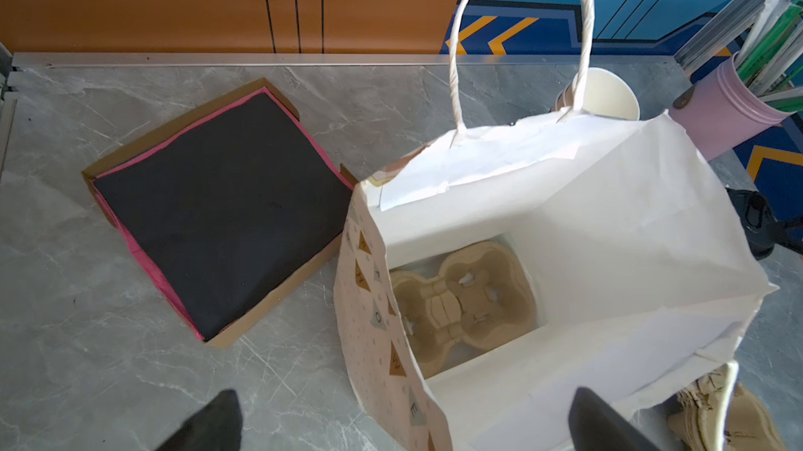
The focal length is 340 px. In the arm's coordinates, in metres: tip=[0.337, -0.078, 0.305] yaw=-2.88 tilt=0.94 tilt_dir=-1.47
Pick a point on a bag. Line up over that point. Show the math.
Bag: pixel (601, 195)
Going straight down, the gripper lands at: (348, 395)
Offset right in the picture ≈ 0.184 m
Offset up in the picture ≈ 0.138 m
Picture right, in the arm's axes = (cos(yaw), sin(yaw)) = (cos(-2.88), sin(-2.88)) = (-0.966, -0.259)
Picture up, in the arm's axes = (-sin(yaw), cos(yaw)) = (0.259, -0.966)
Move = offset right × picture right + offset up × picture up = 0.184 × (-0.966, -0.259) + 0.138 × (0.259, -0.966) = (-0.142, -0.181) m
Goal = tip + move = (0.337, -0.078) + (-0.142, -0.181) = (0.195, -0.259) m
Length of the move = √((-0.142)² + (-0.181)²) = 0.230 m
Already lined up (within 0.02 m)? 0.230 ≥ 0.02, so no
